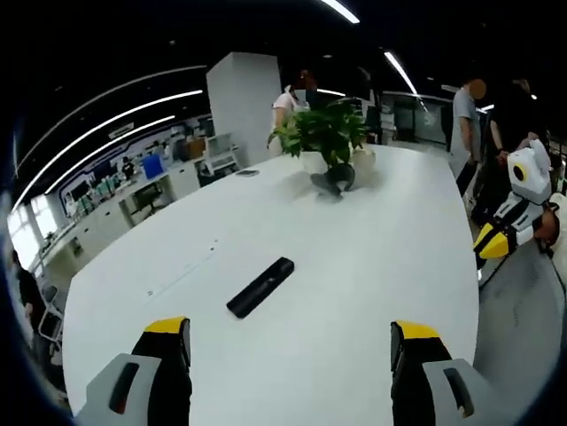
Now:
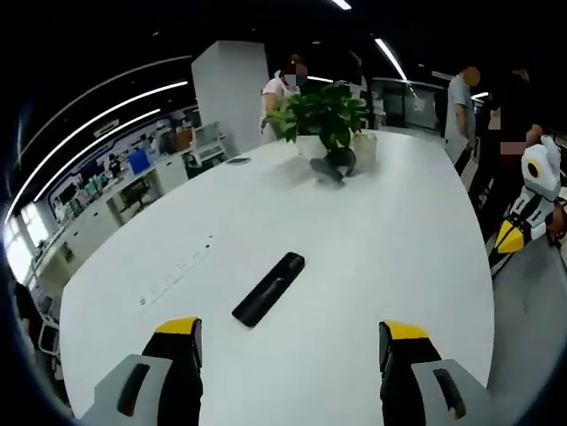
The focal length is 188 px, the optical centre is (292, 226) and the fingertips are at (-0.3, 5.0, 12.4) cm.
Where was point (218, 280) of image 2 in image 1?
[218, 278]
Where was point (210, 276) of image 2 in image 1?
[212, 275]
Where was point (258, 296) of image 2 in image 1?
[250, 292]
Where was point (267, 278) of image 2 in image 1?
[260, 277]
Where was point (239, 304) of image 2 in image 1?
[233, 298]
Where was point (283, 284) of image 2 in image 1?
[274, 284]
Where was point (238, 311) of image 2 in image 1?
[232, 304]
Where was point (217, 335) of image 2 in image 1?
[211, 325]
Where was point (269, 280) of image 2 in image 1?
[262, 279]
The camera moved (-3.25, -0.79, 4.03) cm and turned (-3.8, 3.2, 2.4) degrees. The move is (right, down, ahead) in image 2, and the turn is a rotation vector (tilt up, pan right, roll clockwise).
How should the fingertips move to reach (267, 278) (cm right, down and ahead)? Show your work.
Same point in image 1: (260, 277)
Lens distortion: small
Without the rotation = (260, 277) rotated by (3.8, -3.2, -2.4) degrees = (252, 266)
Disparity in x = 252 - 267 = -15 px
Pixels from centre = 252 - 292 = -40 px
Depth = (focal length * move right - pixels from centre * move ahead) / disparity = (188 * (-3.25) - (-40) * 4.03) / (-15) = (-611 - (-161.2)) / (-15) = -449.8 / (-15) = 30.0 cm
Right of the camera ≈ -4.2 cm
Down from the camera ≈ 8.6 cm
Offset = (right, down, depth) - fingertips = (-4.2, 8.6, 30.0) - (-0.3, 5.0, 12.4) = (-3.9, 3.6, 17.6) cm
Would closing now pinch that exact spot? no
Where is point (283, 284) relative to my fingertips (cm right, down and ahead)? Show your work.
Same point in image 1: (274, 284)
Lens distortion: small
Without the rotation = (274, 284) rotated by (3.8, -3.2, -2.4) degrees = (266, 272)
Disparity in x = 266 - 283 = -17 px
Pixels from centre = 266 - 292 = -26 px
Depth = (focal length * move right - pixels from centre * move ahead) / disparity = (188 * (-3.25) - (-26) * 4.03) / (-17) = (-611 - (-104.78)) / (-17) = -506.22 / (-17) = 29.8 cm
Right of the camera ≈ -1.4 cm
Down from the camera ≈ 9.5 cm
Offset = (right, down, depth) - fingertips = (-1.4, 9.5, 29.8) - (-0.3, 5.0, 12.4) = (-1.1, 4.5, 17.4) cm
Would closing now pinch that exact spot? no
